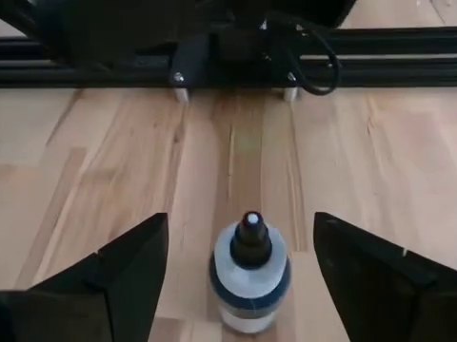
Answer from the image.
Input: If the arm must approach the black frame rail located at 382,57 from the side without crossing over the food coloring bottle located at 249,275 in the image, should it come from the right or left?
Output: Right.
Input: If you edit the photo so the food coloring bottle located at 249,275 and the black frame rail located at 382,57 trade places, would the food coloring bottle located at 249,275 then be on the left or right of the black frame rail located at 382,57?
Output: Right.
Input: With view-space z negative in front of the camera, would the food coloring bottle located at 249,275 or the black frame rail located at 382,57 have a z of greater magnitude? Answer the food coloring bottle located at 249,275 or the black frame rail located at 382,57.
Output: The black frame rail.
Input: If the camera may only move in a straight line, which of the black frame rail located at 382,57 or the food coloring bottle located at 249,275 is the longer trip to bump?
Output: The black frame rail.
